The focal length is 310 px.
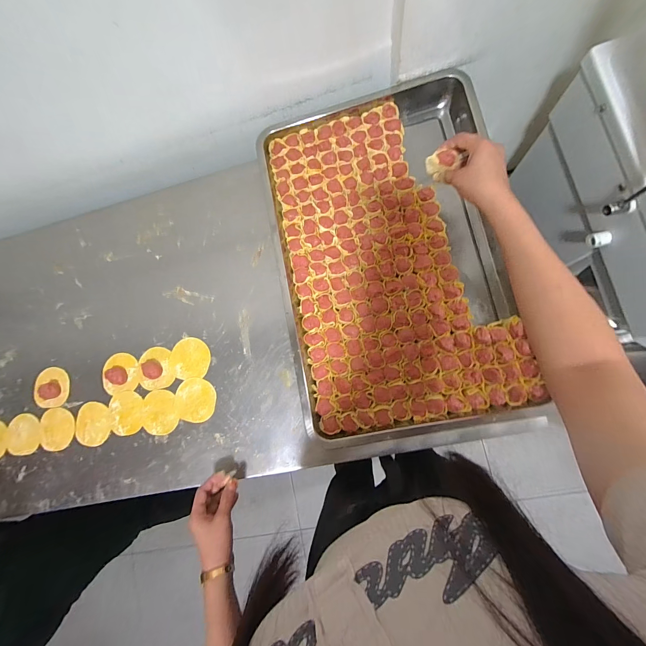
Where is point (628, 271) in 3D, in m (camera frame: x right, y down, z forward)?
(0.488, -0.082, 0.492)

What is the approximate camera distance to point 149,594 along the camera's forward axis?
1384 mm

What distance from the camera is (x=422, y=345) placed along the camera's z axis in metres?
0.495

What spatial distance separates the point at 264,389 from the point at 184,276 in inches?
10.86

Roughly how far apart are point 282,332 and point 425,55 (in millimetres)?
522

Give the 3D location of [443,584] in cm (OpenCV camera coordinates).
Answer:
(7.5, 16.4, 19.2)

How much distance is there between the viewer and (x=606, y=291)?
1.820 ft

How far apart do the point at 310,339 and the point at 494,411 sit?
1.012 ft

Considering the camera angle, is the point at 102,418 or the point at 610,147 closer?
the point at 610,147

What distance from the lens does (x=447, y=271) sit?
0.498 metres

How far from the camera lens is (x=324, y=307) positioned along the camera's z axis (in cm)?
52.9

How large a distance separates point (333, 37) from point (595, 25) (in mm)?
431

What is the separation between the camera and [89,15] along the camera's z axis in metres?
0.464

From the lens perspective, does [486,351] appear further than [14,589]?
No

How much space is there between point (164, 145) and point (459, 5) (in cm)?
55.5

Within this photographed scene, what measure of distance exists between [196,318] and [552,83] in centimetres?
82.6

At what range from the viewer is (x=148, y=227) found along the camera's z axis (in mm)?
630

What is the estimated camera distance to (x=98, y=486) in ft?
1.908

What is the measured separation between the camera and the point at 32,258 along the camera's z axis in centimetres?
66.1

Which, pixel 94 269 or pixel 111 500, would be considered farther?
pixel 94 269

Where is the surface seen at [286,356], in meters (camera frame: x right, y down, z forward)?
(-0.067, 0.061, 0.561)
